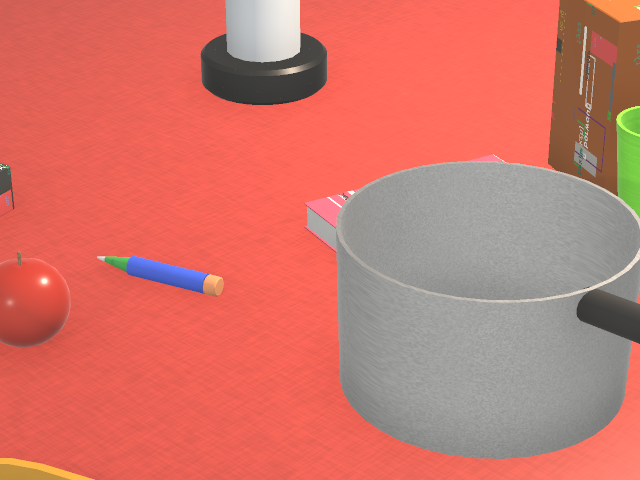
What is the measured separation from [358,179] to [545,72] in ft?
1.023

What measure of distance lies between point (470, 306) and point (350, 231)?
0.492ft

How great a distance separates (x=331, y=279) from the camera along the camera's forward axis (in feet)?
3.945

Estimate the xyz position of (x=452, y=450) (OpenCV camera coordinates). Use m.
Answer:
(0.083, 0.133, 0.999)

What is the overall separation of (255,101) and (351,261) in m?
0.529

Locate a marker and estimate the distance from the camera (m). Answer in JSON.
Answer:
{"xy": [167, 274], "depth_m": 1.186}

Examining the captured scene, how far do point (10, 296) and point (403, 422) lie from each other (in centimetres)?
28.5

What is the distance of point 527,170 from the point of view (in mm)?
1110

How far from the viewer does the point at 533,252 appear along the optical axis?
113.5 centimetres

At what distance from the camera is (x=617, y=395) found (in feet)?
3.381

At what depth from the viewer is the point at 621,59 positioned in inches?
49.06

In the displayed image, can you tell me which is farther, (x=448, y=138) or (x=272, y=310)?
(x=448, y=138)

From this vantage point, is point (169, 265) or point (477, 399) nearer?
point (477, 399)

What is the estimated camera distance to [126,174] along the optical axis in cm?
136.7

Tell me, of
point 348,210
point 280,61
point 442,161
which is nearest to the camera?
point 348,210

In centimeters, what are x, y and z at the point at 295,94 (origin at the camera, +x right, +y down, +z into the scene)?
(-2.3, -13.8, 150.3)

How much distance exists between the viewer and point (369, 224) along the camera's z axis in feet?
3.593

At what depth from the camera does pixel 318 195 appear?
1331 millimetres
